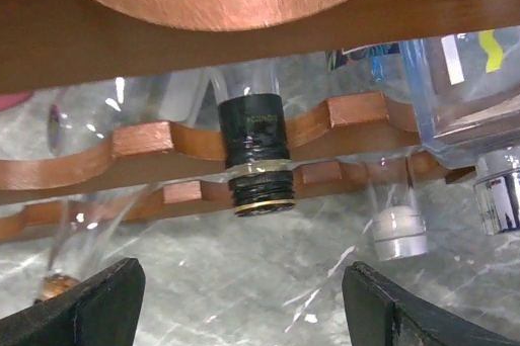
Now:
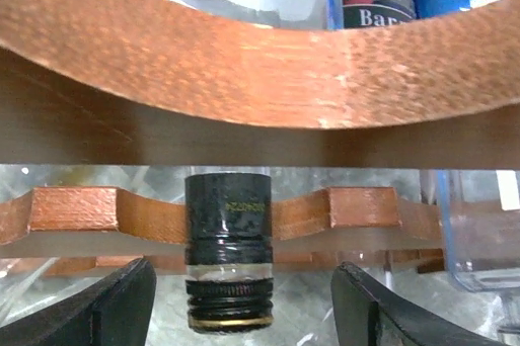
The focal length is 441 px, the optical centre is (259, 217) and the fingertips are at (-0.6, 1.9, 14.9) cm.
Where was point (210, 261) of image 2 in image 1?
[242, 161]
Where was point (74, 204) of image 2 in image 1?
[141, 136]
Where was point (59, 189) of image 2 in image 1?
[129, 127]
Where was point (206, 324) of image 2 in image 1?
[244, 207]
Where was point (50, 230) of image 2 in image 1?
[127, 155]
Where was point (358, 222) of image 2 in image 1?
[353, 120]
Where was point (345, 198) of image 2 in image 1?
[341, 104]
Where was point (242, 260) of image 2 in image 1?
[265, 157]
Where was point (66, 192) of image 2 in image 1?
[134, 128]
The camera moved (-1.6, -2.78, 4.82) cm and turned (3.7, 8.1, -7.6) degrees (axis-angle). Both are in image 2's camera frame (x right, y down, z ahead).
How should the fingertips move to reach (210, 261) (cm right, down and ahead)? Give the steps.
In image 1: (242, 161)
Lens distortion: small
Without the rotation = (242, 161) rotated by (-3.7, -8.1, 7.6) degrees = (185, 183)
Disparity in y = 183 − 261 = -78 px
Pixels from centre = 183 − 217 = -34 px
Depth = (focal length × move down − pixels from centre × move ahead) ÷ disparity = (441 × (-2.78) − (-34) × 4.82) ÷ (-78) = (-1225.98 − (-163.88)) ÷ (-78) = -1062.1 ÷ (-78) = 13.6 cm
Right of the camera = (x − centre x) × depth ÷ focal length = (210 − 259) × 13.6 ÷ 441 = -1.5 cm
Down from the camera = (y − centre y) × depth ÷ focal length = (261 − 217) × 13.6 ÷ 441 = 1.4 cm
Offset = (right, down, depth) − fingertips = (-1.5, 1.4, 13.6) − (-0.6, 1.9, 14.9) = (-0.9, -0.5, -1.3) cm
Between the fingers? maybe
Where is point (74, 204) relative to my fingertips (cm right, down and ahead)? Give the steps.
In image 1: (141, 136)
Lens distortion: small
Without the rotation = (141, 136) rotated by (-3.7, -8.1, 7.6) degrees = (84, 142)
Disparity in y = 142 − 204 = -62 px
Pixels from centre = 142 − 217 = -75 px
Depth = (focal length × move down − pixels from centre × move ahead) ÷ disparity = (441 × (-2.78) − (-75) × 4.82) ÷ (-62) = (-1225.98 − (-361.5)) ÷ (-62) = -864.48 ÷ (-62) = 13.9 cm
Right of the camera = (x − centre x) × depth ÷ focal length = (74 − 259) × 13.9 ÷ 441 = -5.8 cm
Down from the camera = (y − centre y) × depth ÷ focal length = (204 − 217) × 13.9 ÷ 441 = -0.4 cm
Offset = (right, down, depth) − fingertips = (-5.8, -0.4, 13.9) − (-0.6, 1.9, 14.9) = (-5.2, -2.3, -1.0) cm
Between the fingers? no
